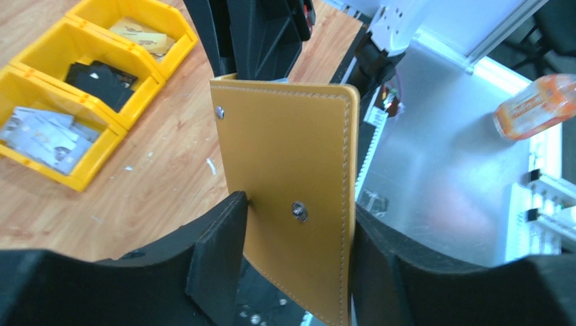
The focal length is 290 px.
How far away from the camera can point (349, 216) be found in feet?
0.35

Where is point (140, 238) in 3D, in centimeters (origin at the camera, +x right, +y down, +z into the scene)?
(-23.9, 11.4, 45.7)

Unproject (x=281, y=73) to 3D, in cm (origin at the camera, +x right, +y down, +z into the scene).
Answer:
(-0.8, -6.1, 19.2)

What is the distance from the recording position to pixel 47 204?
1.458 feet

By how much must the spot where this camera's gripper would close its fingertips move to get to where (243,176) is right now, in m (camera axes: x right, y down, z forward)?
(-0.025, -0.013, 0.001)

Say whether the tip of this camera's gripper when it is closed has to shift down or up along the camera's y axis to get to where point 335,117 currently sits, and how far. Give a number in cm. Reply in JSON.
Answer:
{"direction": "up", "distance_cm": 3.4}

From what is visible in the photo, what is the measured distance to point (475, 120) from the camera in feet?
2.39

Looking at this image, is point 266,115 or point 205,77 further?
point 205,77

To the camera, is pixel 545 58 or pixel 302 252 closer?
pixel 302 252

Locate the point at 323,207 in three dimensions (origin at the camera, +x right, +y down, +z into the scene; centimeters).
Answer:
(1.2, 1.6, 11.4)

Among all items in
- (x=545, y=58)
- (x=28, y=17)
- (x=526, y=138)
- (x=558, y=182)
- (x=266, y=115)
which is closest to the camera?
(x=266, y=115)

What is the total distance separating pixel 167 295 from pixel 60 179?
46.2cm

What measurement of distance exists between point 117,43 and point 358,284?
557 millimetres

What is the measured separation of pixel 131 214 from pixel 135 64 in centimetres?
26.1

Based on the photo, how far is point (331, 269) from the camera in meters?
0.12

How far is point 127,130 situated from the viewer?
493mm

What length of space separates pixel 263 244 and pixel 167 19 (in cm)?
56.7

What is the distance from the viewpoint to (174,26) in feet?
1.88

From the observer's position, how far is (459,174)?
25.57 inches

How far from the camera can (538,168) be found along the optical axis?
2.335 ft

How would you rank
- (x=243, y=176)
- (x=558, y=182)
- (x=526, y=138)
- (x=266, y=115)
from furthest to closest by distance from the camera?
(x=526, y=138)
(x=558, y=182)
(x=243, y=176)
(x=266, y=115)

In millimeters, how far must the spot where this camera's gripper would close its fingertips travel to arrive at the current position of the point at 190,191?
394

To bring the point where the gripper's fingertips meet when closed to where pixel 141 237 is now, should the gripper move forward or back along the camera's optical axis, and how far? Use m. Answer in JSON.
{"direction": "forward", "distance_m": 0.308}

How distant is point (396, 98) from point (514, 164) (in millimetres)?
329

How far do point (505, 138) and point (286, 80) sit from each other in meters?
0.76

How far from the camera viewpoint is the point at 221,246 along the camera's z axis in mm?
107

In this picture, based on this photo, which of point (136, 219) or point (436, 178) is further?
point (436, 178)
